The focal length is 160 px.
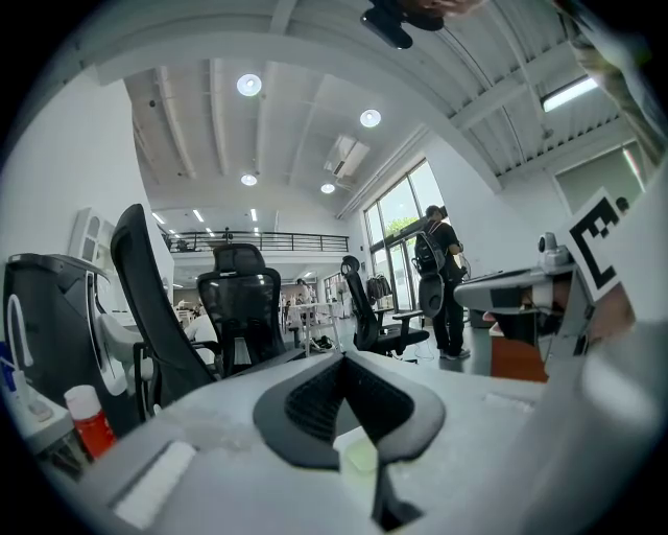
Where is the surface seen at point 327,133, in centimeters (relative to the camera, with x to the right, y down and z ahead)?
(-31.5, -403.3, 371.5)

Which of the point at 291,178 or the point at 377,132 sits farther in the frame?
the point at 291,178

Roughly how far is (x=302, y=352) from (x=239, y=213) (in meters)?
6.239

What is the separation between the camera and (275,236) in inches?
221.08

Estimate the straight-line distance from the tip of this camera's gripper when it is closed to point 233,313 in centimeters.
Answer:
87.5

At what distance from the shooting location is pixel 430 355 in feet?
4.964

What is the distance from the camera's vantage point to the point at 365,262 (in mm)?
5733

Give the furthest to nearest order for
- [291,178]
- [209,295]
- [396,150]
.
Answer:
[291,178] > [396,150] > [209,295]

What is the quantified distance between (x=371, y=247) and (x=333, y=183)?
2.900 m

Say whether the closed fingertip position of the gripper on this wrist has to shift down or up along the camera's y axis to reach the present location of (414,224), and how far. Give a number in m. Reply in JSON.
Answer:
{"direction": "up", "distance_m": 1.363}

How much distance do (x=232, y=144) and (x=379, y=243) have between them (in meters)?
6.026

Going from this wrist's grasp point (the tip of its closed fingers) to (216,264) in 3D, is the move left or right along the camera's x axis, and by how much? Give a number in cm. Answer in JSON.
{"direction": "left", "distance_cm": 66.2}

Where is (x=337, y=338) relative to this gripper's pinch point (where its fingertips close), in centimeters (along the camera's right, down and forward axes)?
(-1.3, 87.4, 197.5)

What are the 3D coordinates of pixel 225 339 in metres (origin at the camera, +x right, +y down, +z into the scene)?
(-0.618, 0.374, 0.721)

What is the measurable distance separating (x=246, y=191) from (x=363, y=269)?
5287mm

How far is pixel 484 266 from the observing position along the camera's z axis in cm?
231.8

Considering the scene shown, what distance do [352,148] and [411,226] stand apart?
278.4cm

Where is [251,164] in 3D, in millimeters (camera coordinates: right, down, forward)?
(-3152, -3875, 4632)

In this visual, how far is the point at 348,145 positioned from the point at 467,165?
10.082 feet

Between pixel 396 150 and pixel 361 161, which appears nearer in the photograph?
pixel 396 150

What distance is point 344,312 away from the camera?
6046 mm

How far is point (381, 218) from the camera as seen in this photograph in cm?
528.4

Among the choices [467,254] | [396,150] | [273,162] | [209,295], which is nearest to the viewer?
[209,295]

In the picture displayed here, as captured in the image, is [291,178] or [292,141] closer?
[292,141]

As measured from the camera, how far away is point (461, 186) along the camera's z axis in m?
2.534

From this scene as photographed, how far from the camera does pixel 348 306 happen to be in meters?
6.058

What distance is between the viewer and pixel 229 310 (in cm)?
73.7
